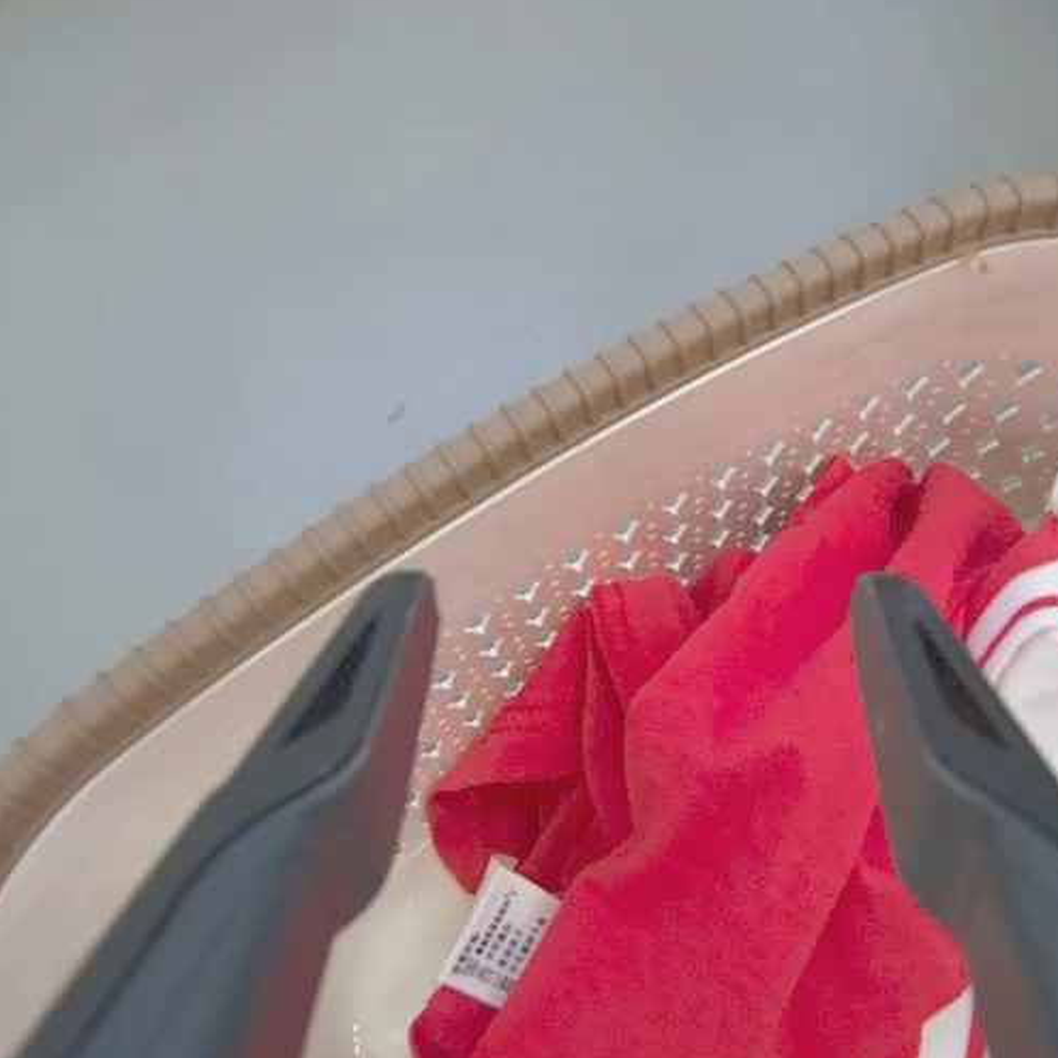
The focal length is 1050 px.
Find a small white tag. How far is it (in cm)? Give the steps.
Position in the image: (500, 930)
Edge pixels: (469, 997), (528, 878)
Apparent span = √((528 - 469)² + (997 - 878)²) = 133 px
Real span ≈ 2.6 cm
Distance = focal length × real span / apparent span = 1050 × 2.6 / 133 = 20.5 cm
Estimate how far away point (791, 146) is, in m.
0.378
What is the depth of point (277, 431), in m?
0.336
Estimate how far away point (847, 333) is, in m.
0.192
